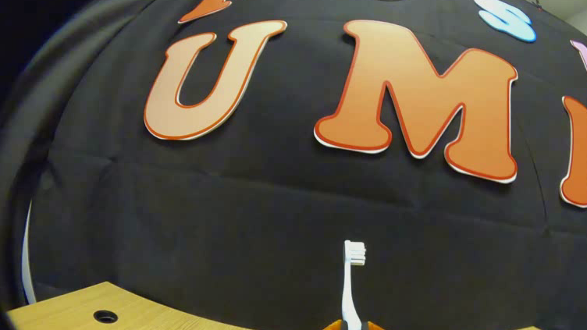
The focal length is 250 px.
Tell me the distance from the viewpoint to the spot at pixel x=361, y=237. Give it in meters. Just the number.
0.369
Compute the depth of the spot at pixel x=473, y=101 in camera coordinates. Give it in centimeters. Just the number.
36.3
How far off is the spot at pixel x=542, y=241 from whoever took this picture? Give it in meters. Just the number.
0.287
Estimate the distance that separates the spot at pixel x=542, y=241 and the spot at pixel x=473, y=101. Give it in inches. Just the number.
14.1
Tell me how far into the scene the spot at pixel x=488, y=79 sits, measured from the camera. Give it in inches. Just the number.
14.7
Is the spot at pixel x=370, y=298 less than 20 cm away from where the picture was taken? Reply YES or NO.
NO.
